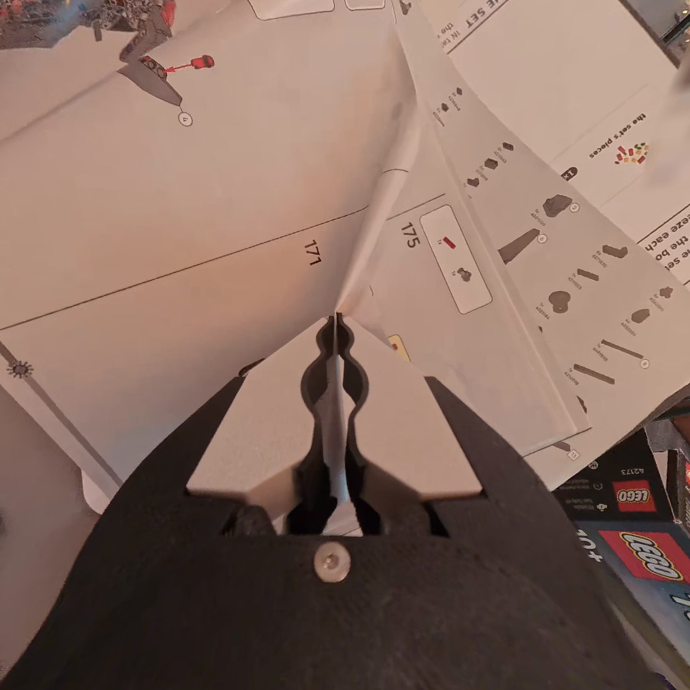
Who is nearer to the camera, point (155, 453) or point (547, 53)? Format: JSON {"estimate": "point (155, 453)"}
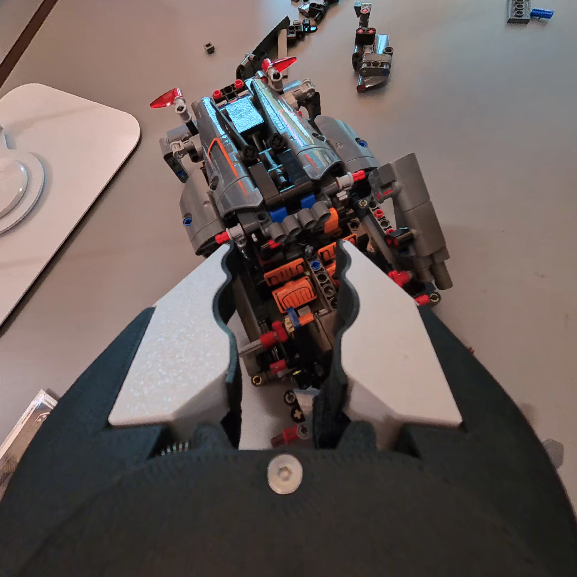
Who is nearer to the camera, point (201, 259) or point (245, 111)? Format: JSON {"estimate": "point (245, 111)"}
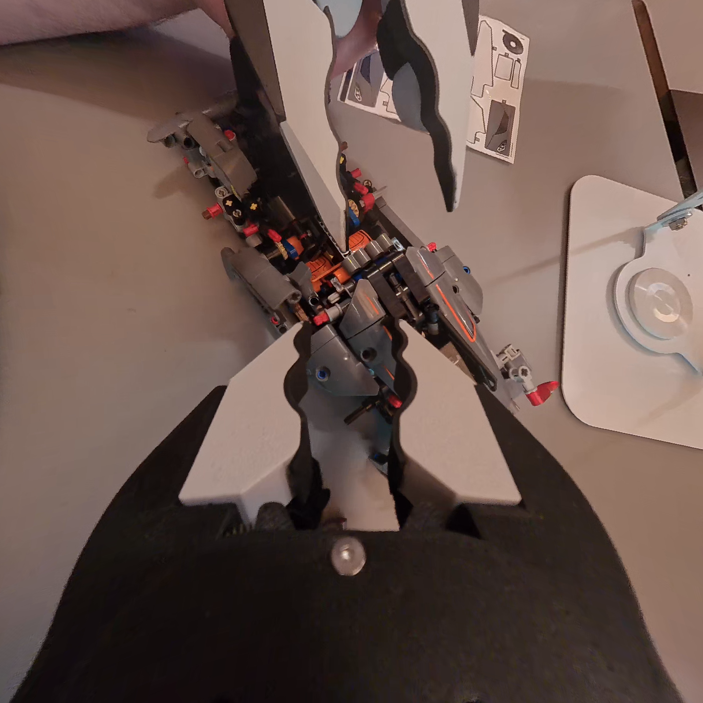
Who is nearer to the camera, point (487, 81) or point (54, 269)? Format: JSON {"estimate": "point (54, 269)"}
